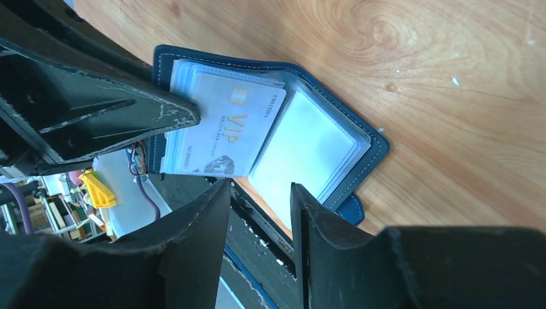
What's the camera depth reading for pixel (x=303, y=129)? [cm] Answer in JSON.
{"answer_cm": 17}

Report the point-to-point distance between pixel (x=95, y=69) and pixel (x=303, y=129). [cm] Answer in JSON.
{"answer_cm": 12}

Which one is more distant from the lens: pixel (x=287, y=34) or pixel (x=17, y=49)? Answer in JSON.
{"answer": "pixel (x=287, y=34)"}

For the log: distance between pixel (x=287, y=34) and pixel (x=438, y=177)? [cm] Answer in JSON.
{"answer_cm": 12}

Is it pixel (x=389, y=53) or pixel (x=112, y=200) that's closer to the camera? Answer in JSON.
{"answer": "pixel (x=389, y=53)"}

Camera-to-pixel (x=438, y=177) range? [cm] Answer in JSON.
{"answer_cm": 13}

